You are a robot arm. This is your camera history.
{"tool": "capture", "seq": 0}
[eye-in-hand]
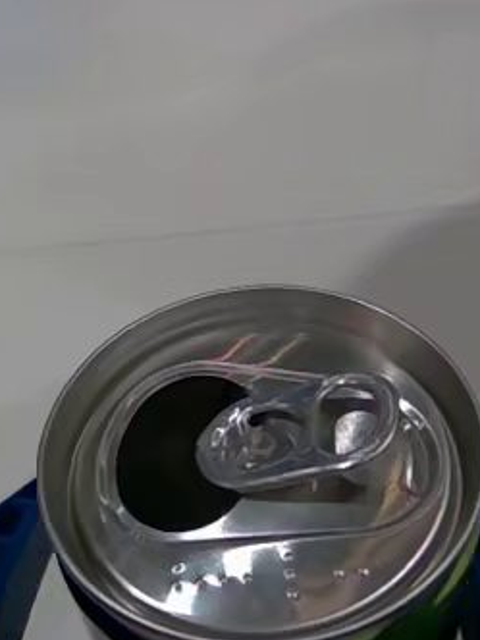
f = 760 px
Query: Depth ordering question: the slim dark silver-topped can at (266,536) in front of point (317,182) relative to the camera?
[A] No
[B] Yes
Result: B
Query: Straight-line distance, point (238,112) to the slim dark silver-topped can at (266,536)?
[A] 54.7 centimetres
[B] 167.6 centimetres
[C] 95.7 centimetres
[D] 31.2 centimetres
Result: D
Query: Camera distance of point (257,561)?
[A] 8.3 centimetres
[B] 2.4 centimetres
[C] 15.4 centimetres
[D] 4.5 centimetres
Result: A
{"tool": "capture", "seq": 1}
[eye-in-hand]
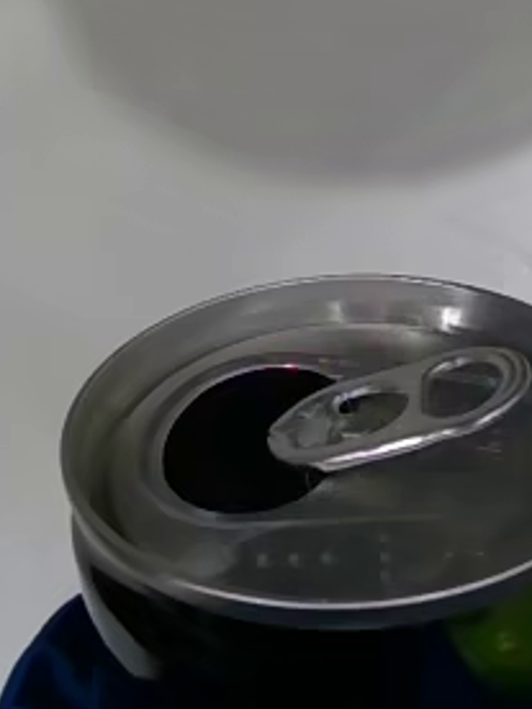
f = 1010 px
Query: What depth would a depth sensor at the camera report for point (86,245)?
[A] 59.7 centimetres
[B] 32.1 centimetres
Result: B
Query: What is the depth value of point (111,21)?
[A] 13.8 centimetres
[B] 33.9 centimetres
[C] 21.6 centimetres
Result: B
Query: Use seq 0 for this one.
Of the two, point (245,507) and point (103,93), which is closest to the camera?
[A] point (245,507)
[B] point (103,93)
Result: A
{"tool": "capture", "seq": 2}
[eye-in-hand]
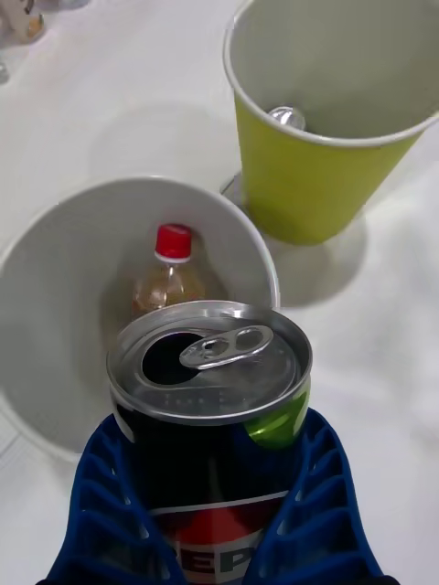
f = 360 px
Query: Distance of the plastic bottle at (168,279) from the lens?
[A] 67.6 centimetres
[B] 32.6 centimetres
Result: B
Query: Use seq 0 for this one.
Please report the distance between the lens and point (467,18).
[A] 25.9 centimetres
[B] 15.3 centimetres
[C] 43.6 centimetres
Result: C
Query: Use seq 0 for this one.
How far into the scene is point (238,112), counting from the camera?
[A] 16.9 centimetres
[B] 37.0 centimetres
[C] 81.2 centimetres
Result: B
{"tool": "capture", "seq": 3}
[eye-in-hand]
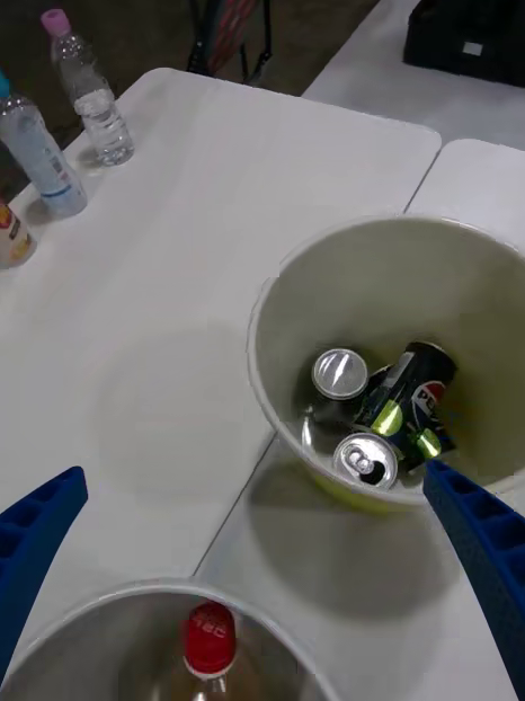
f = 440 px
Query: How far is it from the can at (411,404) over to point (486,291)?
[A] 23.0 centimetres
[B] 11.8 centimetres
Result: B
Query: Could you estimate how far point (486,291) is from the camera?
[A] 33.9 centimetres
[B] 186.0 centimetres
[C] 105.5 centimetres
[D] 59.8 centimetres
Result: A
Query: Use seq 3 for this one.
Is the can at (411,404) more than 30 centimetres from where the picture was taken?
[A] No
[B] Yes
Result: B
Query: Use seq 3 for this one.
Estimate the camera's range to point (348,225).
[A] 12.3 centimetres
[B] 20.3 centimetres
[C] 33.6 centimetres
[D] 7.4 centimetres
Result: C
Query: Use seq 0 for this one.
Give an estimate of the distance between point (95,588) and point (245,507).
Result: 1.8 centimetres
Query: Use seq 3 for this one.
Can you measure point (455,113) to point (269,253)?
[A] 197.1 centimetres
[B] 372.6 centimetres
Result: A
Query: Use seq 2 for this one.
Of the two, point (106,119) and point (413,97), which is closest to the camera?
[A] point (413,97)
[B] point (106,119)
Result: A
